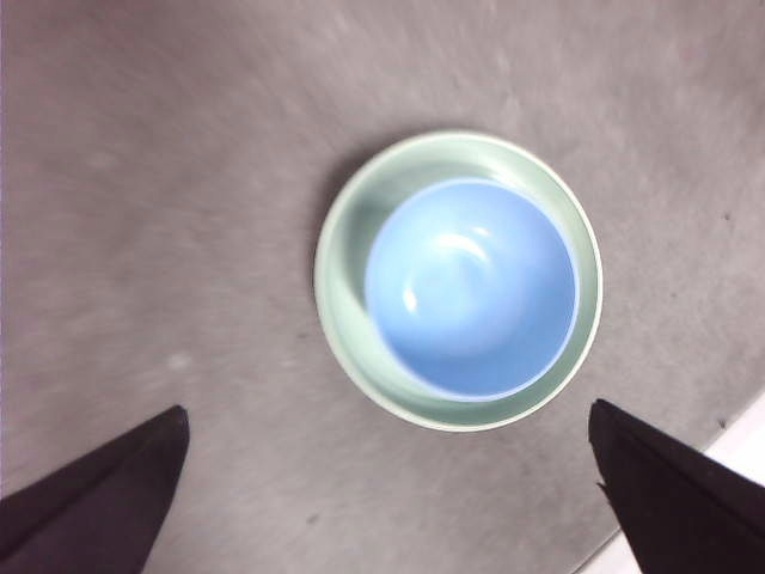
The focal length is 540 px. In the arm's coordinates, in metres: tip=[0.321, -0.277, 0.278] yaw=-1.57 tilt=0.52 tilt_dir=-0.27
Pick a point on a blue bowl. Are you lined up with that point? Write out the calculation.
Blue bowl: pixel (471, 295)
Spot straight below the gripper: (337, 382)
Offset right in the image ≈ 0.094 m
Offset up in the image ≈ 0.060 m
Image right, in the arm's axes = (cos(yaw), sin(yaw)) = (cos(-1.57), sin(-1.57)) = (0.001, -1.000)
Image up, in the arm's axes = (-sin(yaw), cos(yaw)) = (1.000, 0.001)
Move = offset right × image right + offset up × image up = 0.094 × (0.001, -1.000) + 0.060 × (1.000, 0.001) = (0.060, -0.094) m
Goal = tip + move = (0.321, -0.277) + (0.060, -0.094) = (0.381, -0.371) m
Length of the move = √(0.060² + (-0.094)²) = 0.112 m
Lined up (within 0.02 m)? 0.112 ≥ 0.02, so no
